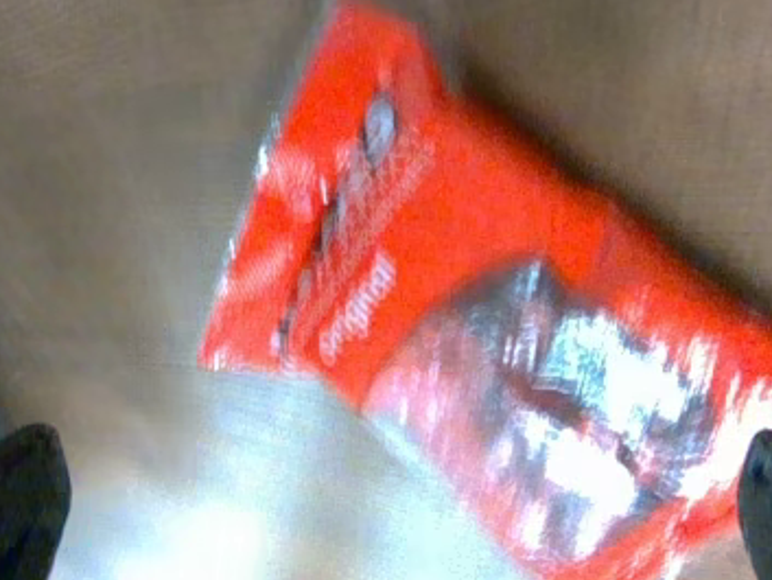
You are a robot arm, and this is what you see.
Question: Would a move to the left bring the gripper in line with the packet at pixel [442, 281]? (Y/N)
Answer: N

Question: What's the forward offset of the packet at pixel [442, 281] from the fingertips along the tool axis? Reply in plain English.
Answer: 12.3 centimetres.

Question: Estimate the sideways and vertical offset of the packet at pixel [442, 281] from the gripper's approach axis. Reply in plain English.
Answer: You'd move 1.3 centimetres to the right and 4.5 centimetres down.

